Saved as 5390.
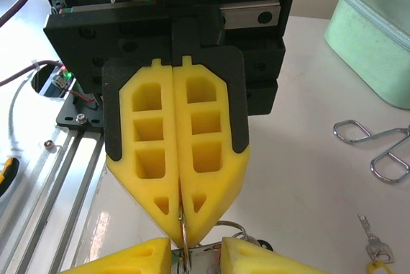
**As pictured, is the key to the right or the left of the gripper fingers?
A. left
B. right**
B

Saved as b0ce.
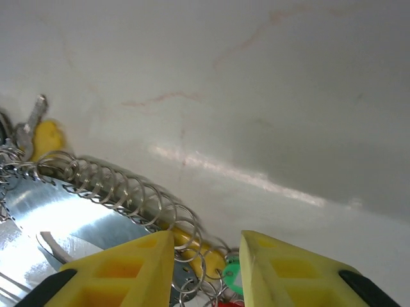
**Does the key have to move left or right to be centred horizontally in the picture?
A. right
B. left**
A

